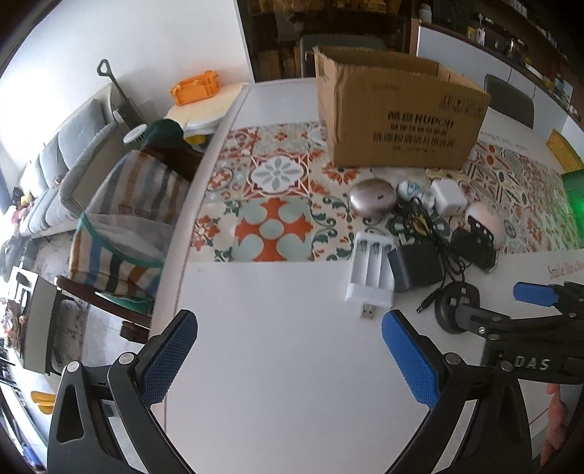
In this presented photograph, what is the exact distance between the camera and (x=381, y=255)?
22.4 cm

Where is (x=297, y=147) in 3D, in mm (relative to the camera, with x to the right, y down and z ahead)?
(13, -162, 339)

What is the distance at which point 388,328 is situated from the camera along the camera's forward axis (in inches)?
3.89

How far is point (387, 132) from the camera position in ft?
0.781

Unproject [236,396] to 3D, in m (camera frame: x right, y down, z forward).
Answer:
(-0.051, 0.142, 0.177)

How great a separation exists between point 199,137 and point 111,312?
1.164m

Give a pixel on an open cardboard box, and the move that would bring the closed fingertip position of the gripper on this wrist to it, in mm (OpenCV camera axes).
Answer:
(398, 113), offset (130, -196, 80)

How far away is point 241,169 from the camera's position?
326 mm

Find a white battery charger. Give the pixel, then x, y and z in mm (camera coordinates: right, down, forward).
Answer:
(371, 272), at (83, 25, 218)

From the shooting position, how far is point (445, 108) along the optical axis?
190 millimetres

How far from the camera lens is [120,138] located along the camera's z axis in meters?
1.275

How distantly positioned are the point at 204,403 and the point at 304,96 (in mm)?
604

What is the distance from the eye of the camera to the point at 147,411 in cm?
4.1

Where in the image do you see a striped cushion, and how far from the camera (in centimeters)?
(120, 226), 26.4 centimeters

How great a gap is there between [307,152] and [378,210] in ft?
0.521

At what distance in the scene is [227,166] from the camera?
13.24 inches

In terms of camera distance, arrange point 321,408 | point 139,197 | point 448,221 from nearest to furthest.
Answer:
point 321,408
point 448,221
point 139,197

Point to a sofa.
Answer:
(55, 171)

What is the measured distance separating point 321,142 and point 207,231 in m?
0.229

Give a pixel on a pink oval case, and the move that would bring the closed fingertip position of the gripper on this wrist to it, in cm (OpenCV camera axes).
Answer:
(372, 197), offset (9.4, -9.2, 10.6)

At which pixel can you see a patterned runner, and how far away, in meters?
(270,204), 0.282 meters

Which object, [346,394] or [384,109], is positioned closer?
[346,394]

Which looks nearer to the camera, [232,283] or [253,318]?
[253,318]
